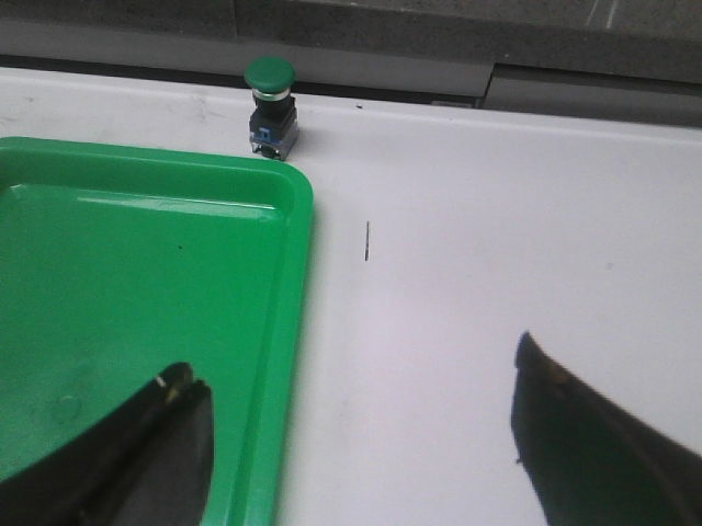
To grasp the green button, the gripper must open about 36mm.
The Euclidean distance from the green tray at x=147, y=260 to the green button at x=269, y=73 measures 163mm.
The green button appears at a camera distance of 404mm.
